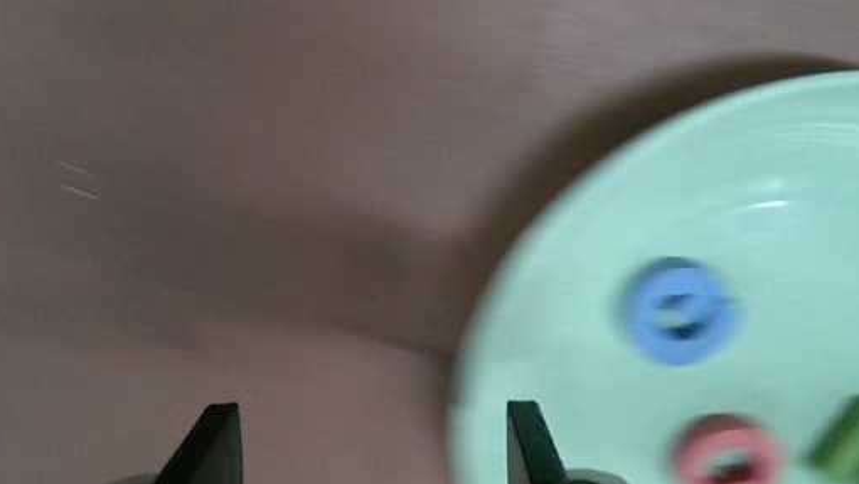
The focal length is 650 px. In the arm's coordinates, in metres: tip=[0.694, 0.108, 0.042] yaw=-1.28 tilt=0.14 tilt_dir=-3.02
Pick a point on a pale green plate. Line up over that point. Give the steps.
Pale green plate: at (817, 204)
Where the gripper would land: (382, 349)
Error right in the picture ≈ 0.126 m
Error up in the picture ≈ 0.048 m
Picture right, in the arm's axes = (cos(yaw), sin(yaw)) = (cos(-1.28), sin(-1.28)) = (0.287, -0.958)
Picture up, in the arm's axes = (-sin(yaw), cos(yaw)) = (0.958, 0.287)
Move = error right * picture right + error up * picture up = 0.126 * (0.287, -0.958) + 0.048 * (0.958, 0.287) = (0.082, -0.107) m
New position = tip + move = (0.694, 0.108) + (0.082, -0.107) = (0.776, 0.001) m
Length of the move = sqrt(0.082^2 + (-0.107)^2) = 0.135 m
Already lined up (within 0.02 m)? 0.135 >= 0.02, so no
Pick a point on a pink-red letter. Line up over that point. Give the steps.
Pink-red letter: at (728, 457)
Where the gripper would land: (382, 349)
Error right in the picture ≈ 0.111 m
Error up in the picture ≈ -0.037 m
Picture right, in the arm's axes = (cos(yaw), sin(yaw)) = (cos(-1.28), sin(-1.28)) = (0.287, -0.958)
Picture up, in the arm's axes = (-sin(yaw), cos(yaw)) = (0.958, 0.287)
Move = error right * picture right + error up * picture up = 0.111 * (0.287, -0.958) + (-0.037) * (0.958, 0.287) = (-0.004, -0.117) m
New position = tip + move = (0.694, 0.108) + (-0.004, -0.117) = (0.690, -0.009) m
Length of the move = sqrt((-0.004)^2 + (-0.117)^2) = 0.117 m
Already lined up (within 0.02 m)? 0.117 >= 0.02, so no
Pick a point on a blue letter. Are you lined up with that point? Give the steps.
Blue letter: at (681, 312)
Where the gripper would land: (382, 349)
Error right in the picture ≈ 0.089 m
Error up in the picture ≈ 0.015 m
Picture right, in the arm's axes = (cos(yaw), sin(yaw)) = (cos(-1.28), sin(-1.28)) = (0.287, -0.958)
Picture up, in the arm's axes = (-sin(yaw), cos(yaw)) = (0.958, 0.287)
Move = error right * picture right + error up * picture up = 0.089 * (0.287, -0.958) + 0.015 * (0.958, 0.287) = (0.040, -0.081) m
New position = tip + move = (0.694, 0.108) + (0.040, -0.081) = (0.734, 0.027) m
Length of the move = sqrt(0.040^2 + (-0.081)^2) = 0.090 m
Lined up (within 0.02 m)? 0.090 >= 0.02, so no
